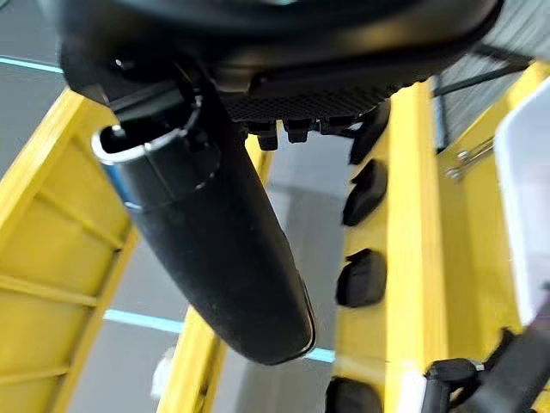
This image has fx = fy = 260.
Distance of the spot at <229, 129> from camera < 30 mm? Answer yes or no.
No.
Let me check the distance from the spot at <251, 303> to the spot at <239, 199>.
~35 mm.
Order the spot at <180, 183> and the spot at <251, 303> by distance to the camera: which is closest?
The spot at <180, 183>.
